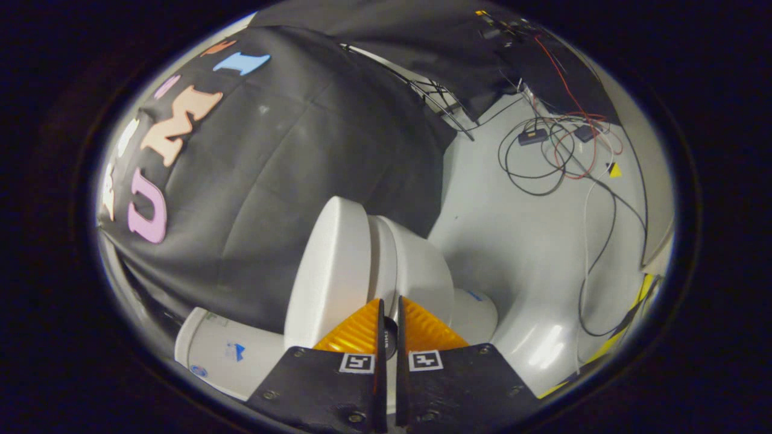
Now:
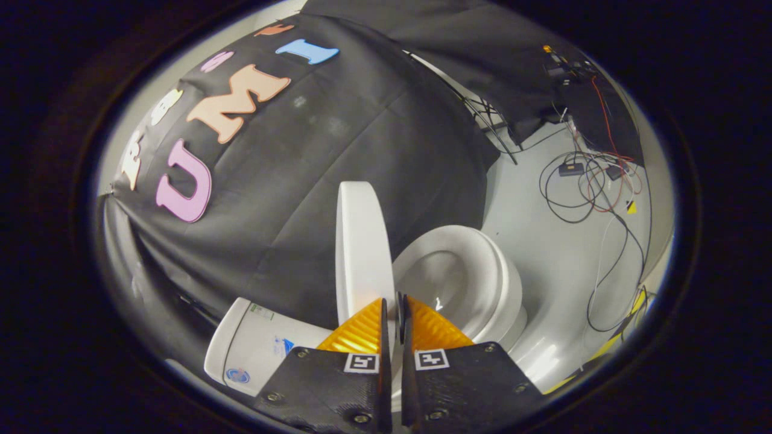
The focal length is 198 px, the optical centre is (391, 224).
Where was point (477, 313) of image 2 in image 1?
hidden
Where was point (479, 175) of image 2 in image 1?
[432, 158]
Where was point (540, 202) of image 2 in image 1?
[500, 177]
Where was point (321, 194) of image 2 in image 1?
[255, 200]
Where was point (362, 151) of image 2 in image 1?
[290, 151]
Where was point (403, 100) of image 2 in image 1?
[330, 92]
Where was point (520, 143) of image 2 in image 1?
[476, 119]
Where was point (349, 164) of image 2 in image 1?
[279, 167]
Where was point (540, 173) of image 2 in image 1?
[498, 145]
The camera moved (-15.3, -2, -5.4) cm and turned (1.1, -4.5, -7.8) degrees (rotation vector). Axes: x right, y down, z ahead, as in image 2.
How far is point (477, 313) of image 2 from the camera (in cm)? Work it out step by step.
Same point in image 1: hidden, so can't triangulate
Depth by eye ≈ 23.9 cm
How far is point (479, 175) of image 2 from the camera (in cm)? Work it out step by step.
Same point in image 1: (432, 158)
Lens distortion: too large to triangulate
Depth by eye ≈ 86.0 cm
